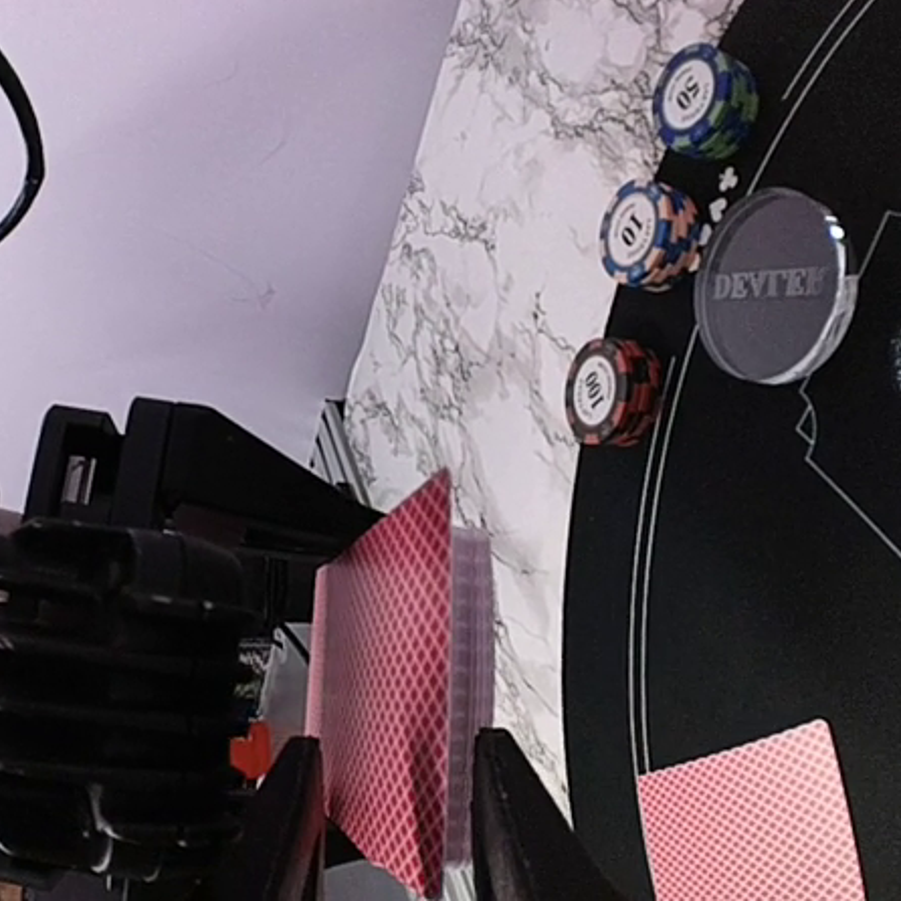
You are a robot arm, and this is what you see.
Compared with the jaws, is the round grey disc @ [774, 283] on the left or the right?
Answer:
Should be right.
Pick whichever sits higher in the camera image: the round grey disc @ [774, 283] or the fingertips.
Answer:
In the camera image, the round grey disc @ [774, 283] appears higher than the fingertips.
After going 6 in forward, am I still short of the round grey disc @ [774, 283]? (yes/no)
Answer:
No
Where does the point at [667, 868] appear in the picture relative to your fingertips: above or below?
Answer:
The point at [667, 868] appears below the fingertips in the picture.
